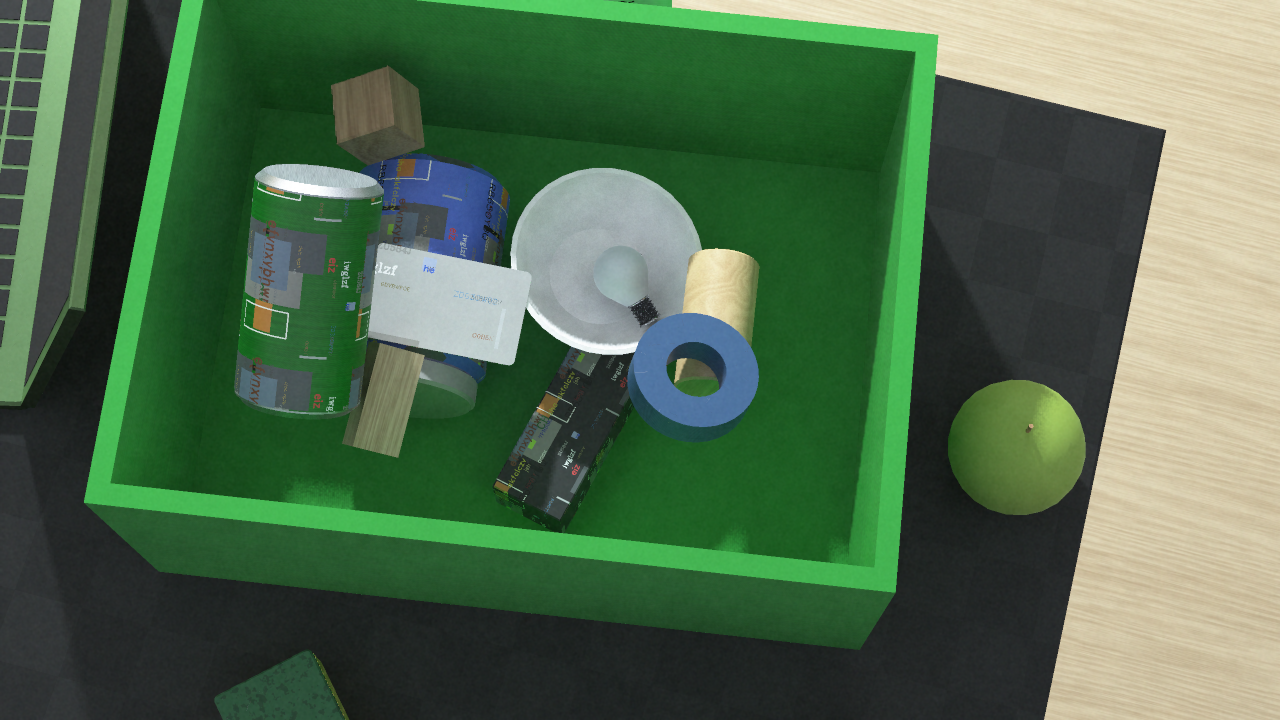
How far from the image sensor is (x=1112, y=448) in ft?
7.108

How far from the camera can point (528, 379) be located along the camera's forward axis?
122.1 centimetres

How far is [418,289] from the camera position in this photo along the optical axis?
1.140 metres

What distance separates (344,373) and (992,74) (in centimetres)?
136.7

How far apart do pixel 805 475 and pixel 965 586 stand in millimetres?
110

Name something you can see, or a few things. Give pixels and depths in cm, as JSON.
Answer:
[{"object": "card", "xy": [448, 304], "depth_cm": 114.0}, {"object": "bulb", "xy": [625, 281], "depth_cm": 115.4}]

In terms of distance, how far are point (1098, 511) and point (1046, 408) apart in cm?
103.5

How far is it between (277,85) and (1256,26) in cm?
141.3

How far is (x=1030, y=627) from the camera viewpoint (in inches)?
46.52

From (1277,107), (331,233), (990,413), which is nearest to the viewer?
(331,233)

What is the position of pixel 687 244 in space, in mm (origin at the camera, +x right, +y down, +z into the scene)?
(27, -65, 1178)

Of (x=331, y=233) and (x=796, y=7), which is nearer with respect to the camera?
(x=331, y=233)

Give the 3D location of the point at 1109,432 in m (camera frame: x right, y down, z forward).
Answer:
(0.488, 0.075, 2.172)

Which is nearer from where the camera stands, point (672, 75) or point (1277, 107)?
point (672, 75)

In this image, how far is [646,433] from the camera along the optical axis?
1211 mm

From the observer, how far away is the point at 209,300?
1.194m

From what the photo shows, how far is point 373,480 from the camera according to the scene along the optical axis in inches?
47.35

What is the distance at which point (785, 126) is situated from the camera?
1211 millimetres
